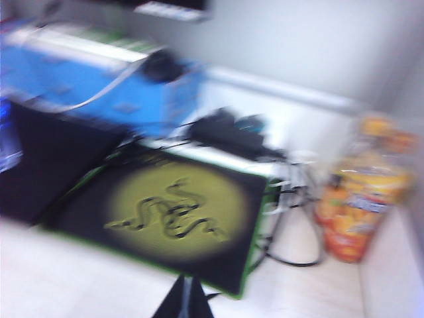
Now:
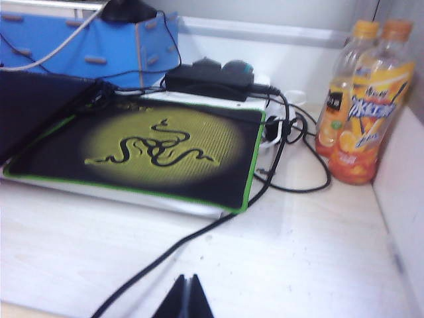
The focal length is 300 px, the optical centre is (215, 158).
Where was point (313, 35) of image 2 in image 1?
[327, 102]
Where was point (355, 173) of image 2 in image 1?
[345, 253]
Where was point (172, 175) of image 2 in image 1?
[181, 248]
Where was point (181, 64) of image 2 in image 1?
[202, 118]
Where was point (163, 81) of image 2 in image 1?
[184, 133]
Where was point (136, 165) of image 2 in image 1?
[150, 234]
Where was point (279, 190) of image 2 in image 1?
[275, 260]
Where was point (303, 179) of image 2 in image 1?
[298, 250]
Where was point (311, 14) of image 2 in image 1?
[328, 82]
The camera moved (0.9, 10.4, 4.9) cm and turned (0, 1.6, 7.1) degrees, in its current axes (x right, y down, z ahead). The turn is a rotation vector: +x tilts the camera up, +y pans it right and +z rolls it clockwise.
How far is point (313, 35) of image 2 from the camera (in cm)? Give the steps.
In image 1: (327, 102)
Lens distortion: small
With the camera's turn undone = (327, 102) rotated by (0, -1.6, -7.1) degrees = (310, 90)
Shift in y = 90 - 35 = 55 px
Pixels from centre = 90 - 158 = -68 px
Depth = (focal length * move down - pixels from centre * move ahead) / shift = (300 * 10.4 - (-68) * 4.9) / 55 = (3120 - (-333.2)) / 55 = 3453.2 / 55 = 62.8 cm
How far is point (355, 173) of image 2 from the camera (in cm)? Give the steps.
In image 1: (345, 253)
Lens distortion: small
With the camera's turn undone = (345, 253) rotated by (0, -1.6, -7.1) degrees = (346, 236)
Shift in y = 236 - 173 = 63 px
Pixels from centre = 236 - 158 = 78 px
Depth = (focal length * move down - pixels from centre * move ahead) / shift = (300 * 10.4 - 78 * 4.9) / 63 = (3120 - 382.2) / 63 = 2737.8 / 63 = 43.5 cm
